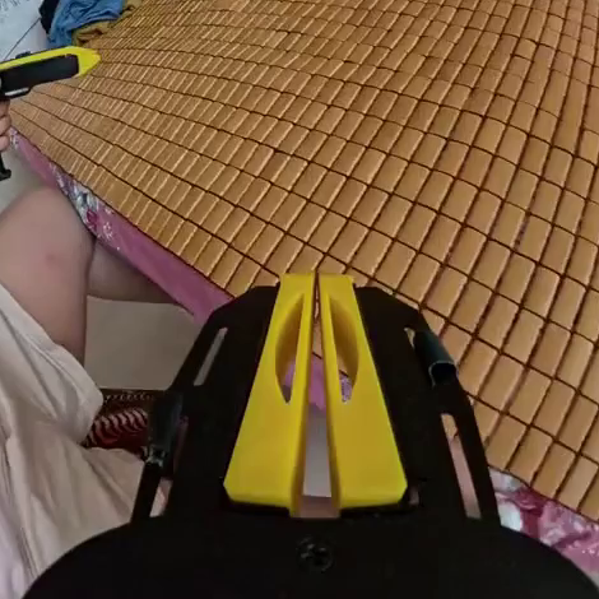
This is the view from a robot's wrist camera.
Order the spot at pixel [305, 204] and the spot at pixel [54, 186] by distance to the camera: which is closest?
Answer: spot at pixel [305, 204]
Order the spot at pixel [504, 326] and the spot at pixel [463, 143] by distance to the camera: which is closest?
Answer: spot at pixel [504, 326]
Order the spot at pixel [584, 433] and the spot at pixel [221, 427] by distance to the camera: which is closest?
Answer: spot at pixel [221, 427]
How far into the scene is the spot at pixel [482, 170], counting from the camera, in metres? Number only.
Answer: 0.284
